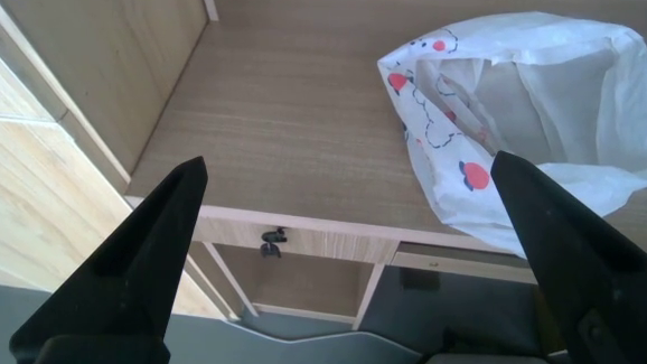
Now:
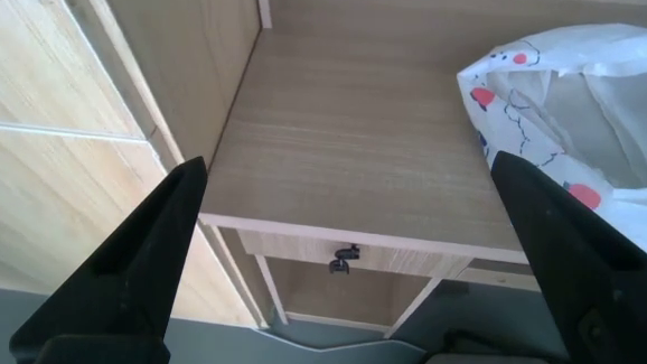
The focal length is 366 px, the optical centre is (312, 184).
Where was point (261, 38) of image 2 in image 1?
[207, 30]
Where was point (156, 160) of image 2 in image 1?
[71, 143]
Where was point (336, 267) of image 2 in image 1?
[265, 250]
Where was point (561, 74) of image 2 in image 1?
[494, 63]
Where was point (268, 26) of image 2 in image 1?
[214, 18]
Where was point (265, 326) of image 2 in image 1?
[235, 318]
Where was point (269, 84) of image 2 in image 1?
[209, 75]
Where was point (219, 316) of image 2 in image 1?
[188, 307]
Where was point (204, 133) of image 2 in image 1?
[132, 120]
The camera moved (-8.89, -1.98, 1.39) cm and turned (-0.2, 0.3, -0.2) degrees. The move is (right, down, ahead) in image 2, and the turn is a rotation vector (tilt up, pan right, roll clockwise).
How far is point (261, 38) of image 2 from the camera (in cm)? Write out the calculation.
Match in image 1: (207, 30)
Lens distortion: small
Without the rotation = (207, 30) rotated by (0.2, -0.3, 0.2) degrees = (205, 28)
Disparity in x = 205 - 261 = -56 px
Pixels from centre = 205 - 312 = -107 px
Depth = (focal length * move right - pixels from centre * move ahead) / disparity = (366 * (-8.89) - (-107) * 1.39) / (-56) = (-3253.74 - (-148.73)) / (-56) = -3105.01 / (-56) = 55.4 cm
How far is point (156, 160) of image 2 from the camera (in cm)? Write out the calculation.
Match in image 1: (71, 143)
Lens distortion: small
Without the rotation = (71, 143) rotated by (0.2, -0.3, 0.2) degrees = (68, 141)
Disparity in x = 68 - 156 = -88 px
Pixels from centre = 68 - 312 = -244 px
Depth = (focal length * move right - pixels from centre * move ahead) / disparity = (366 * (-8.89) - (-244) * 1.39) / (-88) = (-3253.74 - (-339.16)) / (-88) = -2914.58 / (-88) = 33.1 cm
